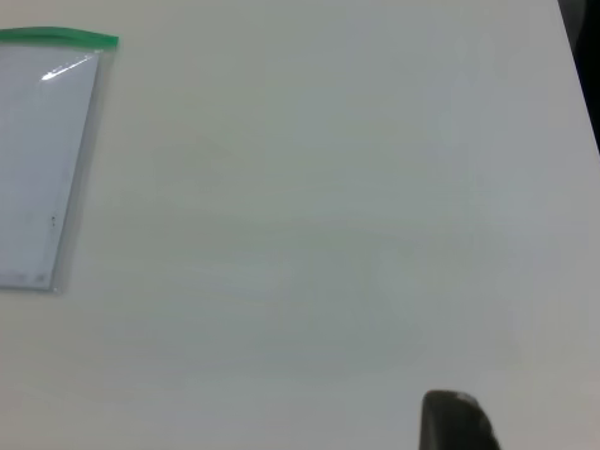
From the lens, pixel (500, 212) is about 0.58 m away.
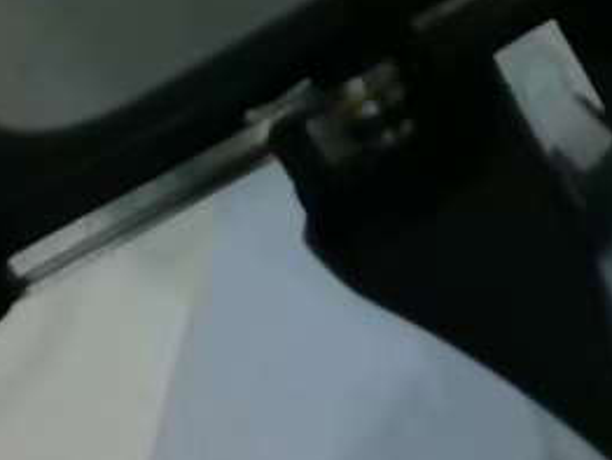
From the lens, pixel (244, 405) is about 0.32 m away.
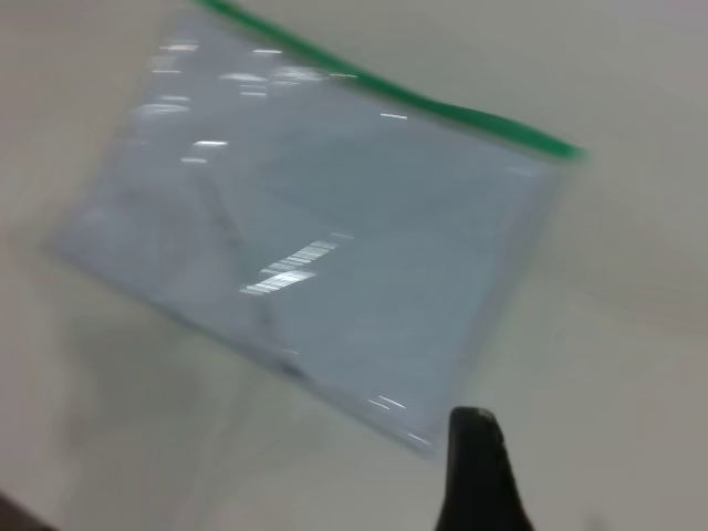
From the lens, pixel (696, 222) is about 0.42 m away.
